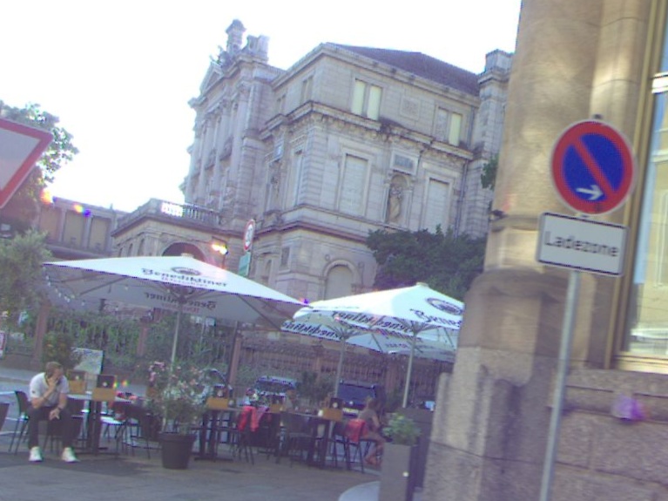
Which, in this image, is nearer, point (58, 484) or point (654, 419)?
point (654, 419)

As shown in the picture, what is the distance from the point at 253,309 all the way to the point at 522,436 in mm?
10057

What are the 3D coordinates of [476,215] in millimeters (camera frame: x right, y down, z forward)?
(7406, -1754, 44098)

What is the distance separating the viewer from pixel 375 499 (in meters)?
8.65

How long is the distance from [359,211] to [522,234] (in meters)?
36.2

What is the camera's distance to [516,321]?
677 cm

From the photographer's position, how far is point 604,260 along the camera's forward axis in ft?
17.6

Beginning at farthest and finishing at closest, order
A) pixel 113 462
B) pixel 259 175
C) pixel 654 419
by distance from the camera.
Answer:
pixel 259 175 → pixel 113 462 → pixel 654 419

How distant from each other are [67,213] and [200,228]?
118 ft

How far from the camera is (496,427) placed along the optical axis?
6.53m

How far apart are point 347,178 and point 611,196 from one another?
3788 centimetres

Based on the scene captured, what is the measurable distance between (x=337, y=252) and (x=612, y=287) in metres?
35.6

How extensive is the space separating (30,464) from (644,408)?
7.65 m

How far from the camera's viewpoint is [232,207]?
49.0m

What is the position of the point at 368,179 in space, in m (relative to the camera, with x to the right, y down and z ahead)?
(1.84, -3.29, 43.29)

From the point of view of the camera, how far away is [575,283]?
7.03 m

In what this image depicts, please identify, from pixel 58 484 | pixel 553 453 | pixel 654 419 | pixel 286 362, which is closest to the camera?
pixel 654 419

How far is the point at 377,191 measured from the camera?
43465mm

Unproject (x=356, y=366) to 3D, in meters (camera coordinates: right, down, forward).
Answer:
(1.16, 5.49, 42.27)

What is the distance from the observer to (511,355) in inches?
266

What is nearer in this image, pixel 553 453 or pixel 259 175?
pixel 553 453

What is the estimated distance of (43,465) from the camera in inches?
422

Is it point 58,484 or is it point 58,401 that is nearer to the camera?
point 58,484
